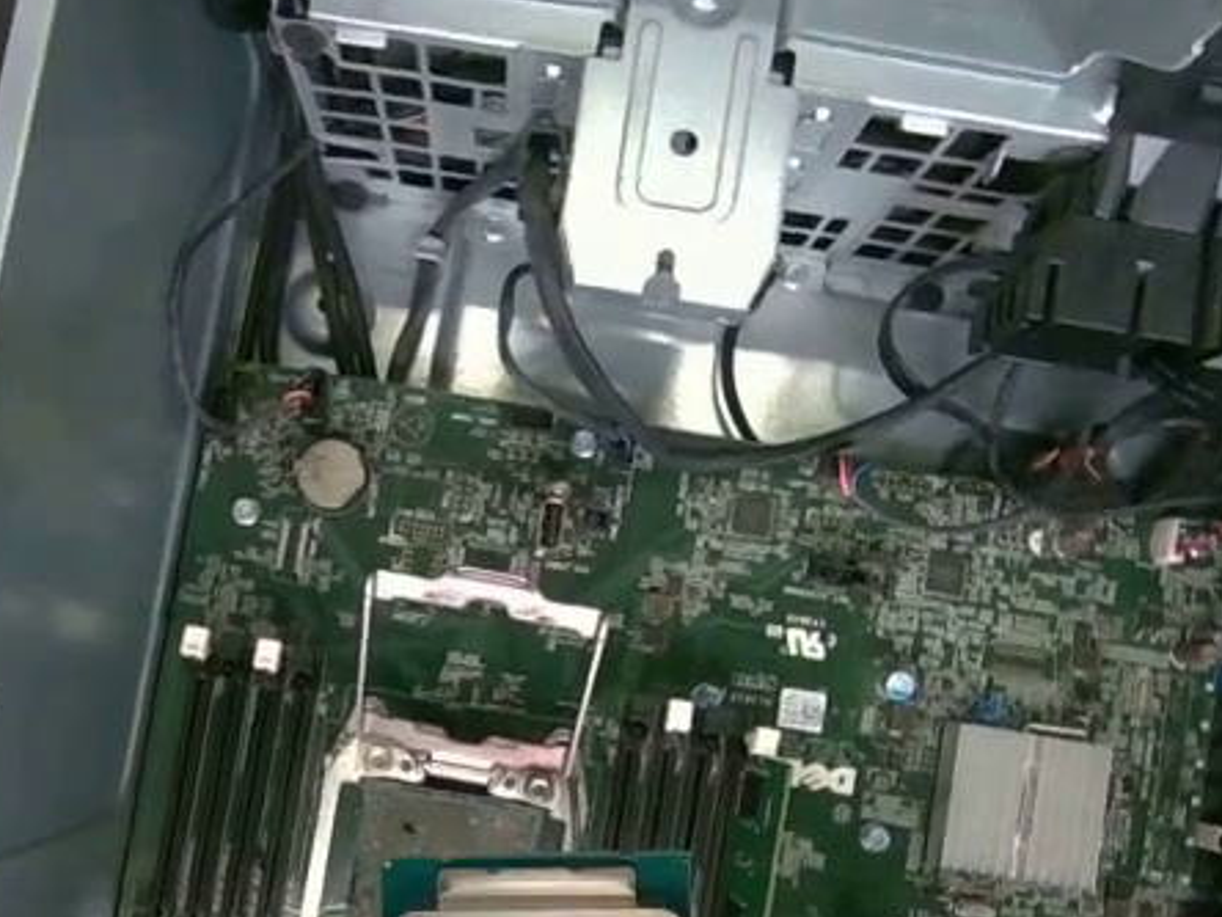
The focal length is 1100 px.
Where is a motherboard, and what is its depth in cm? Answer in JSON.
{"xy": [917, 744], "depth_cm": 31.3}
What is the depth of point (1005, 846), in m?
0.300
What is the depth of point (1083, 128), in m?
0.244
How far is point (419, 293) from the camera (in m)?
0.339
